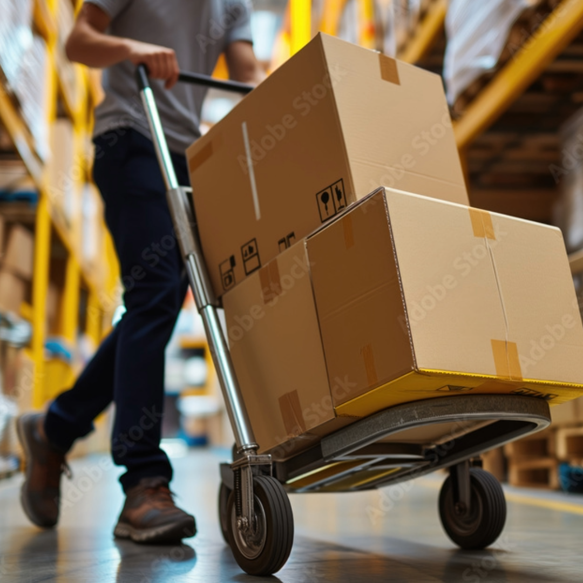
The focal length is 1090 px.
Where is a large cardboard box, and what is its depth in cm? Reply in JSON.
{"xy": [317, 153], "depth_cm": 204.5}
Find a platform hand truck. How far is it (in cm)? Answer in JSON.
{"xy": [353, 443], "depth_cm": 193.5}
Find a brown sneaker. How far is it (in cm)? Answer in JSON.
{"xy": [39, 472], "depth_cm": 272.8}
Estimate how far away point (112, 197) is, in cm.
250.9
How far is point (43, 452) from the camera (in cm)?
273.7
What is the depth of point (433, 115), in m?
2.209
